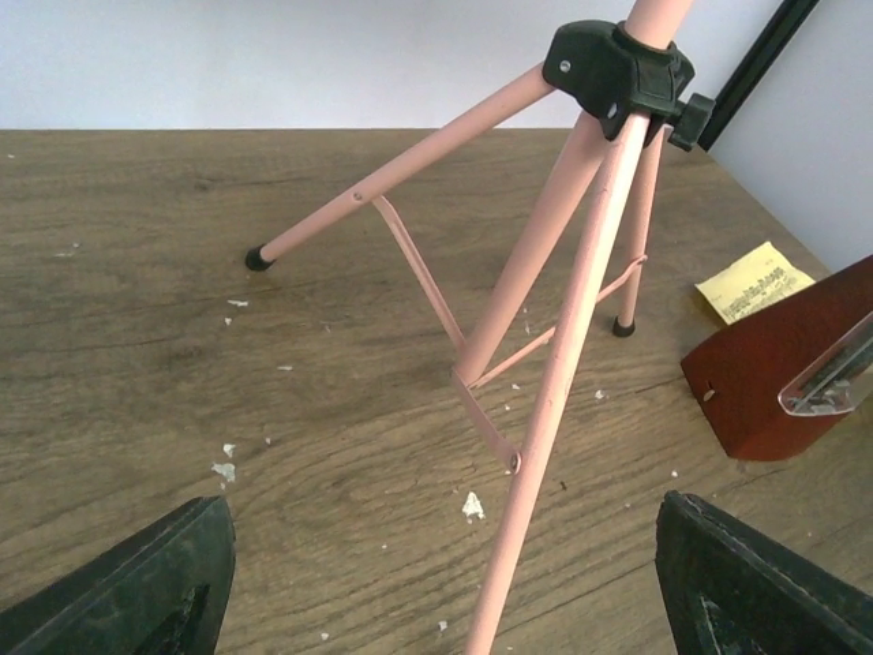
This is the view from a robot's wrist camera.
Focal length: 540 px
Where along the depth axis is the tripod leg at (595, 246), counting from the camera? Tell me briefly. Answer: Roughly 21.5 cm.
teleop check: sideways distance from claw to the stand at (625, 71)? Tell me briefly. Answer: Should be 6.9 cm to the right.
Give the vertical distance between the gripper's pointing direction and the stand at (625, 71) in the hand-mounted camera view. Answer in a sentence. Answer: Move 7.7 cm up.
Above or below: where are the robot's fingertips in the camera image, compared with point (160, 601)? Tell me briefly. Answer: The robot's fingertips appear above point (160, 601) in the camera image.
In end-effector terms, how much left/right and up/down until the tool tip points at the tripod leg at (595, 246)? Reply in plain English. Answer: 6.1 cm to the right and 1.3 cm up to line up with the tripod leg at (595, 246).
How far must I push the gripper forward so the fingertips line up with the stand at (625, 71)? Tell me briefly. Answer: Something like 15.2 cm.
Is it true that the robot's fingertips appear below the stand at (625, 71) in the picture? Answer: Yes.
